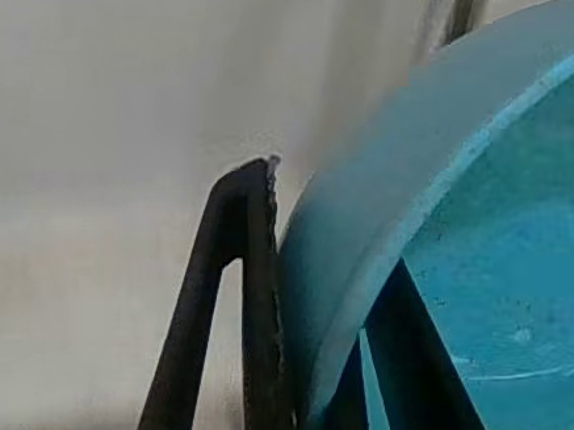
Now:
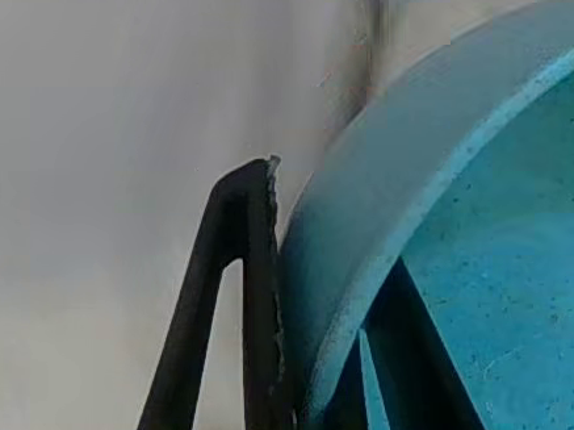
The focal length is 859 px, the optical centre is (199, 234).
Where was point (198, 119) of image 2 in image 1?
[285, 8]
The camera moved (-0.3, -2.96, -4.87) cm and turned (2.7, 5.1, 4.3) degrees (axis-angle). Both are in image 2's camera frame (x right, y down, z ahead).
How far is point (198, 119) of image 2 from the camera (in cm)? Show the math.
Match in image 1: (285, 8)
Lens distortion: small
Corrected for the turn = (285, 8) rotated by (-2.7, -5.1, -4.3) degrees = (192, 49)
Parallax in y = 49 - 119 = -70 px
Pixels from centre = 49 - 234 = -185 px
Depth = (focal length * move down - pixels from centre * move ahead) / parallax = (859 * (-2.96) - (-185) * (-4.87)) / (-70) = (-2542.64 - 900.95) / (-70) = -3443.59 / (-70) = 49.2 cm
